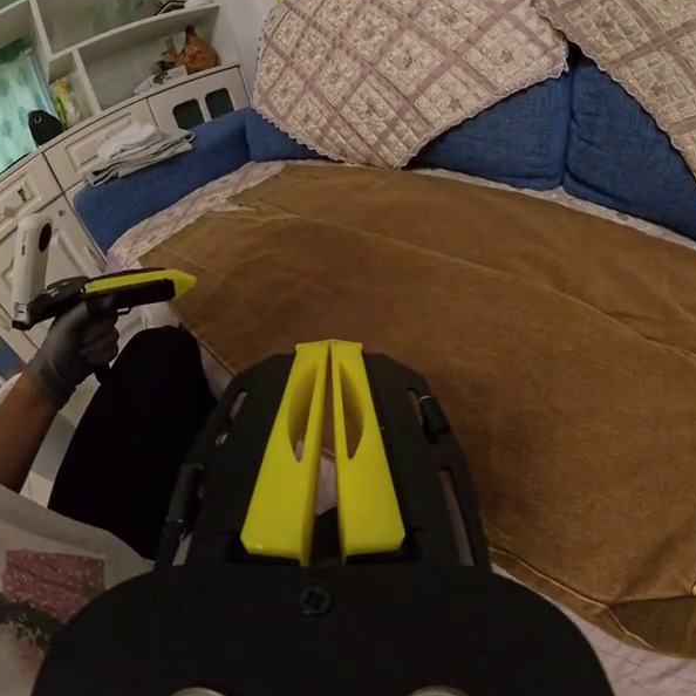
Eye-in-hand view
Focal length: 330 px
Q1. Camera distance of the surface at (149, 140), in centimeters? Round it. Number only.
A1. 89

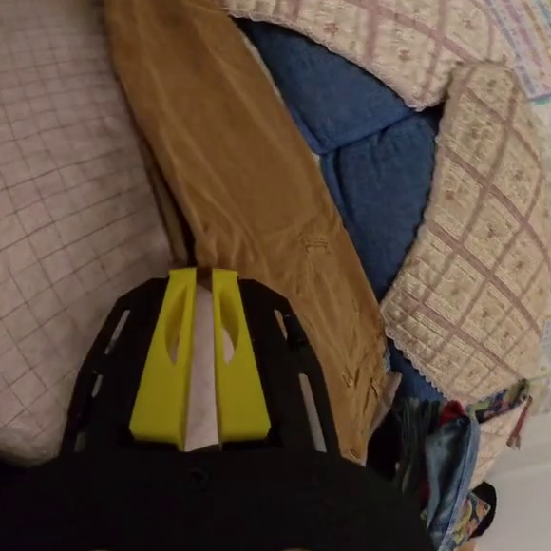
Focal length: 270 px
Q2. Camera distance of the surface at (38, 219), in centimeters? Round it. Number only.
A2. 13

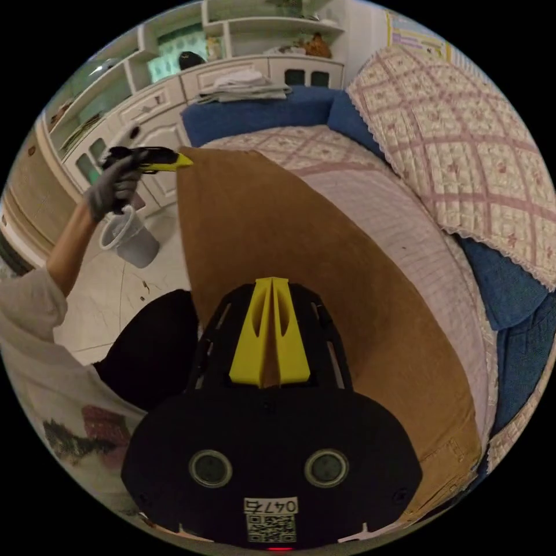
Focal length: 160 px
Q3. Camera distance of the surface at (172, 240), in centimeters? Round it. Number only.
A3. 112

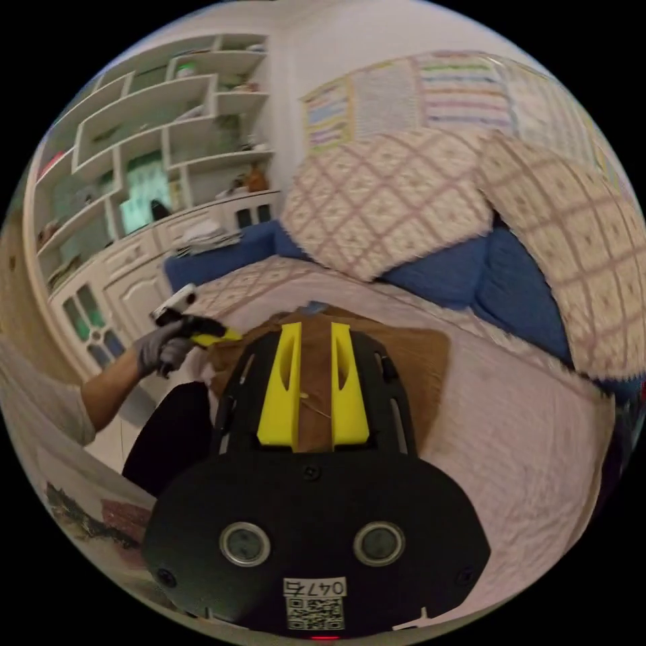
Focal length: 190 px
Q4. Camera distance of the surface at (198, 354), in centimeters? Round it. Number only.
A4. 50

